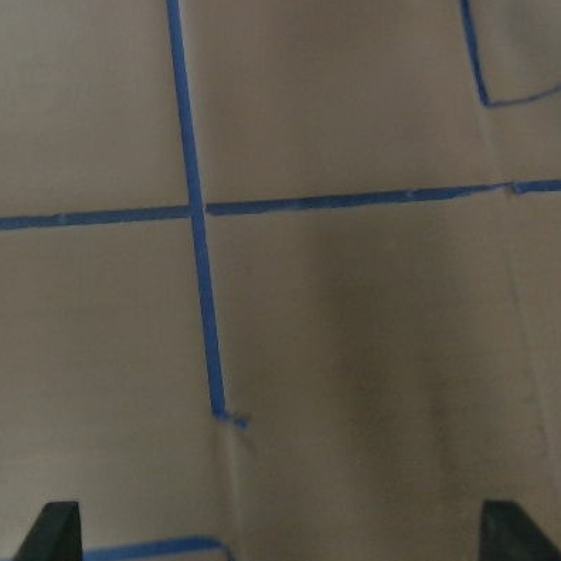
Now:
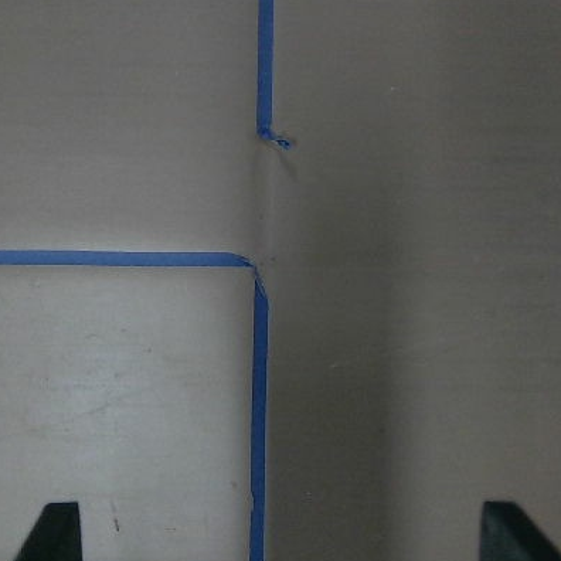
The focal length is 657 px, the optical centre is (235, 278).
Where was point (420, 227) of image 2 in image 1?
[401, 362]
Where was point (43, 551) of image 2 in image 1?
on the gripper
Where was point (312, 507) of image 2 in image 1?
out of view
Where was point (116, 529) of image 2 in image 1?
out of view
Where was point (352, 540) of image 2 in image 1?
out of view
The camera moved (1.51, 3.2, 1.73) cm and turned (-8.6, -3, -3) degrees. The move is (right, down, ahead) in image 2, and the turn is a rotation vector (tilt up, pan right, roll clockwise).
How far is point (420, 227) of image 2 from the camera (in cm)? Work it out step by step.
In image 1: (401, 362)
Lens distortion: small
Without the rotation = (401, 362) rotated by (8.6, 3, 3) degrees = (434, 273)
Shift in y = 273 − 227 = 46 px
Pixels from centre = 273 − 278 = -5 px
Depth = (focal length × move down − pixels from centre × move ahead) / shift = (657 × 3.2 − (-5) × 1.73) / 46 = (2102.4 − (-8.65)) / 46 = 2111.05 / 46 = 45.9 cm
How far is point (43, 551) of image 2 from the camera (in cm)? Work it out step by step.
In image 1: it moves with the camera, so can't triangulate
Depth ≈ 12.1 cm
